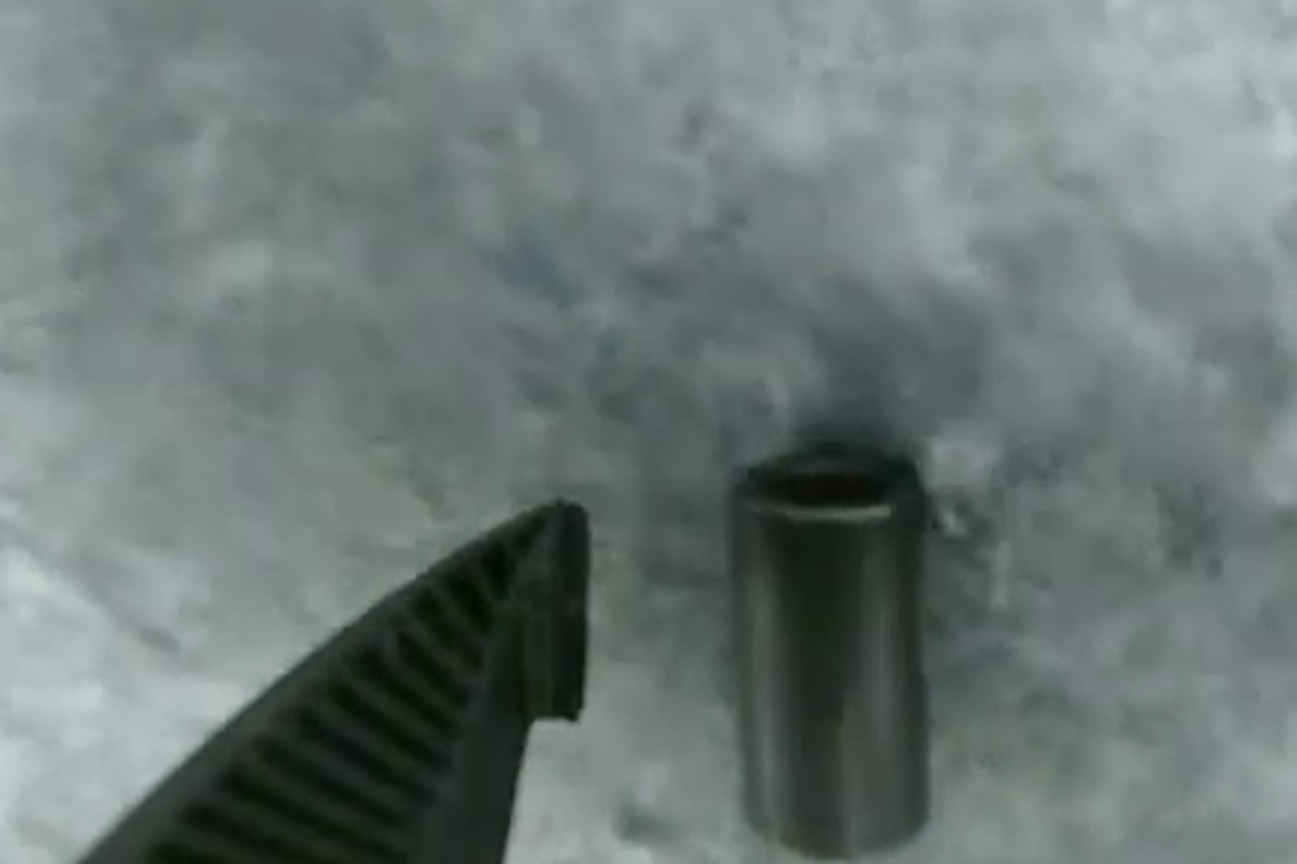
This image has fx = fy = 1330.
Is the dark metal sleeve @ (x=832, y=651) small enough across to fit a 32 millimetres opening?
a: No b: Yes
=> b: Yes
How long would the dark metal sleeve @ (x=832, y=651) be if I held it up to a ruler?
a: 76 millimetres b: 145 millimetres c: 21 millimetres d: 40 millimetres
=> d: 40 millimetres
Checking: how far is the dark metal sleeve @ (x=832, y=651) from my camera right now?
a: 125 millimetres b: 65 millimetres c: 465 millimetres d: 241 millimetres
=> a: 125 millimetres
